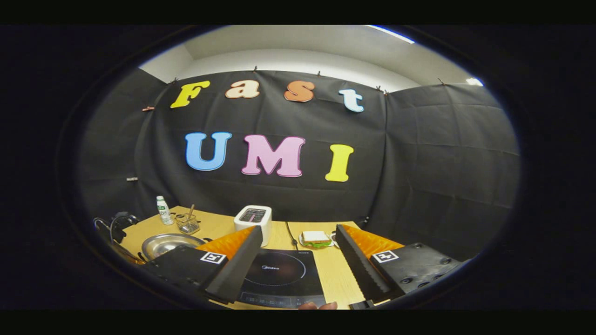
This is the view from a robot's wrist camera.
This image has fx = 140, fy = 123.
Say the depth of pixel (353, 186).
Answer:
0.891 m
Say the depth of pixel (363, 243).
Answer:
0.095 m
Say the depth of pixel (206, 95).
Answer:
0.646 m
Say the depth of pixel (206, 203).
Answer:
0.822 m
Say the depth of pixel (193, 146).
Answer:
0.728 m
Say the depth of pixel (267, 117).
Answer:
0.776 m
